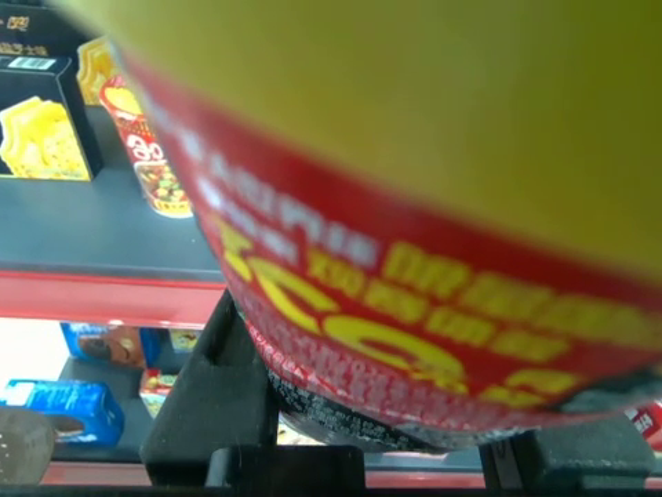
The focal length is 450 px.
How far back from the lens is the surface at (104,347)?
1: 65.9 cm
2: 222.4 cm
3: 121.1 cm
1

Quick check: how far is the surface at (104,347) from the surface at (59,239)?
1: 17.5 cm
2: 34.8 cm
2

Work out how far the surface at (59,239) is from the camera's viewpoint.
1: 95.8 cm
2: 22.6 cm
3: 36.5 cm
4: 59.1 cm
3

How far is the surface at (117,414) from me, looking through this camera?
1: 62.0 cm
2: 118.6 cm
1

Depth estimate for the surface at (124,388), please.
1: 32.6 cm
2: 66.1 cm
2

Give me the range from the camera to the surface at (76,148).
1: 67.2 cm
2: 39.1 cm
2

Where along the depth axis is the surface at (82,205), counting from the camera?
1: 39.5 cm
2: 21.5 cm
1

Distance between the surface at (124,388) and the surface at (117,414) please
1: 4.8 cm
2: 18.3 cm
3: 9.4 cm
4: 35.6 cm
1

